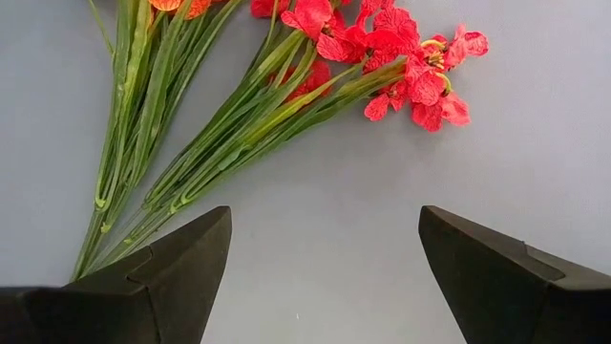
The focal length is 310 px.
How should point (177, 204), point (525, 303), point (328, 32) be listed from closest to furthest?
point (525, 303) → point (328, 32) → point (177, 204)

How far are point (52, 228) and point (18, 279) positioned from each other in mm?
39

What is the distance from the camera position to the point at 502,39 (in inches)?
6.64

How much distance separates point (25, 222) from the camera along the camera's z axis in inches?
7.37

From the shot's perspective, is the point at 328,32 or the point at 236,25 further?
the point at 236,25

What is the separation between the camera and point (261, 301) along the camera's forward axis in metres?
0.18

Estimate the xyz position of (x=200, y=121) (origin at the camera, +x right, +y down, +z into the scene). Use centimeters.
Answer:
(-6.0, -2.8, 17.9)

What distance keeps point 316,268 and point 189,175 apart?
0.09m

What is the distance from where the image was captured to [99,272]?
0.06m

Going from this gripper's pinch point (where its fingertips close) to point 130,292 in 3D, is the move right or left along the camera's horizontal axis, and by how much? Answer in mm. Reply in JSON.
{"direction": "left", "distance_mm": 41}

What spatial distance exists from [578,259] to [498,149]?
2.94 inches

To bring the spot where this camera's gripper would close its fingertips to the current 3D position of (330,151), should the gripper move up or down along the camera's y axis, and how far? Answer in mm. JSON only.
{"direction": "up", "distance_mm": 29}

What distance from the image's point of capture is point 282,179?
178 mm

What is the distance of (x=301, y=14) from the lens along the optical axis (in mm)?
140

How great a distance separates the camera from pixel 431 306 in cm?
17.5

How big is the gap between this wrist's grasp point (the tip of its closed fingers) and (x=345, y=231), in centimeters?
7.0

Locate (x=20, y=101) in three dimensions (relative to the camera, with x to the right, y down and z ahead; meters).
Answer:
(-0.172, -0.041, 0.185)

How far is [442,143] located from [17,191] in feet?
0.83

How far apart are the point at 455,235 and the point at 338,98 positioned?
99mm

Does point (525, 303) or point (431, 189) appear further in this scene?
point (431, 189)

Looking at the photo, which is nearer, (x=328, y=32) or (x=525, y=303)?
(x=525, y=303)

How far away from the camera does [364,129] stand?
0.17 m

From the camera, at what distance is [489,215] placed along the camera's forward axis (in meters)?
0.17

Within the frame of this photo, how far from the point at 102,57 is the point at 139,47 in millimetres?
42

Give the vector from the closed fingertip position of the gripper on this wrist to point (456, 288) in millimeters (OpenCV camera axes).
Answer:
(32, 15, -23)

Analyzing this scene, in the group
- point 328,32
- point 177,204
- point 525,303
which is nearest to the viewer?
point 525,303

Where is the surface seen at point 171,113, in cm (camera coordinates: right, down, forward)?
(-7.6, -3.2, 17.6)
